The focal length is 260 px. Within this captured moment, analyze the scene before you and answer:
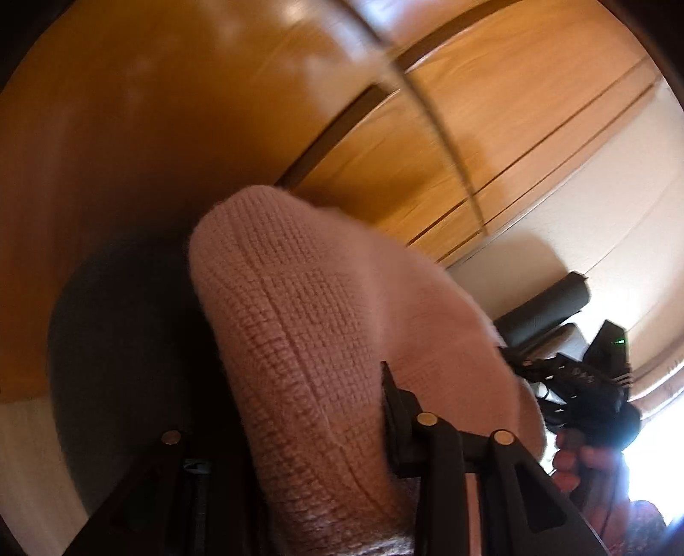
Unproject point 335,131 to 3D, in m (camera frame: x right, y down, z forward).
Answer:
(-0.001, -0.132, 0.180)

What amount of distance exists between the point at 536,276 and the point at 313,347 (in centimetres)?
125.6

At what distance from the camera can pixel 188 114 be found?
0.108m

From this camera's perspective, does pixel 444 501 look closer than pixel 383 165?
Yes

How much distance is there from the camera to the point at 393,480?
6.6 cm

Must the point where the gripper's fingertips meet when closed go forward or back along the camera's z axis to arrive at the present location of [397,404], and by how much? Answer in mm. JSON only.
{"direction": "back", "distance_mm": 47}

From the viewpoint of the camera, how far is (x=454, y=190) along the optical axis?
36.7cm

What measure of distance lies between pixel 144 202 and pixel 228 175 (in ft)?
0.220

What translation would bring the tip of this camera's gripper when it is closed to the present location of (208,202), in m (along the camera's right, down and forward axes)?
(-0.100, -0.110, 0.050)

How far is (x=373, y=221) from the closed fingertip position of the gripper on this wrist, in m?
0.257

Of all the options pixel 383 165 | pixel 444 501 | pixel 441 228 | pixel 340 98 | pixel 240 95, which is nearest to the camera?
pixel 444 501

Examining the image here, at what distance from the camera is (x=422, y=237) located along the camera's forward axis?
0.510m

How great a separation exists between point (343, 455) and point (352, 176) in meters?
0.239

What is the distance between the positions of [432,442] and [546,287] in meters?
1.249

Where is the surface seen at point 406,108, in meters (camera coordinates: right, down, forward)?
(0.060, -0.164, 0.178)

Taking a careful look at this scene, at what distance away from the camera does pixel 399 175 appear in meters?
0.272

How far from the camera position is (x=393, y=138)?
20.9cm

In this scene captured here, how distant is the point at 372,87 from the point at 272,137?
3.36 inches

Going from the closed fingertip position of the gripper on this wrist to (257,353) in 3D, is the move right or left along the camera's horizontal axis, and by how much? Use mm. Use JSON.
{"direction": "left", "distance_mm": 21}

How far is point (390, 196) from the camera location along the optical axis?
11.96 inches

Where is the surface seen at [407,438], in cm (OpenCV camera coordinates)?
(2.2, 4.3, 7.1)

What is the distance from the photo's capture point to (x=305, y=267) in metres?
0.088

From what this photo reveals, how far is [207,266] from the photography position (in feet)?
0.273

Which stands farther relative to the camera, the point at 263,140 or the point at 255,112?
the point at 263,140

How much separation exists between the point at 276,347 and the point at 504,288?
1234 mm

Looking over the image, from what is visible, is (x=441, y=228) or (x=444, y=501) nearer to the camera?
(x=444, y=501)

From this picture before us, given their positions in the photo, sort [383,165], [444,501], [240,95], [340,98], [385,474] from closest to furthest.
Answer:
[444,501]
[385,474]
[240,95]
[340,98]
[383,165]
